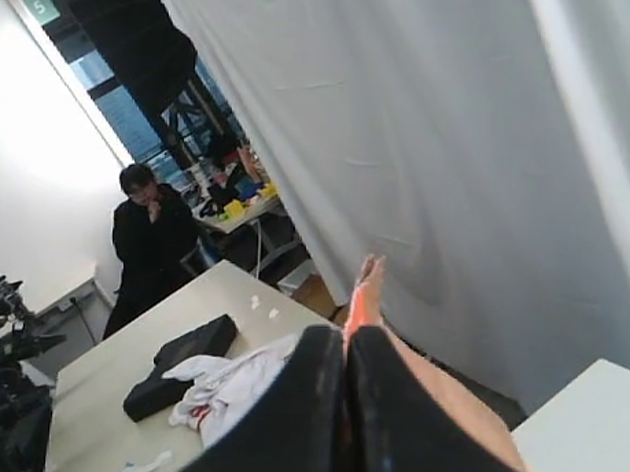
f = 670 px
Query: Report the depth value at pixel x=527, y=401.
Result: 1.612 m
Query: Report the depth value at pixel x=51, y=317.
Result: 4.226 m
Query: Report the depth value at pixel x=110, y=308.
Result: 4.396 m
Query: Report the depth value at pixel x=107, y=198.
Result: 4.332 m
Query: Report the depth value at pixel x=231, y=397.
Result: 1.285 m
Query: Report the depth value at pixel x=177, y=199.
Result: 4.210 m
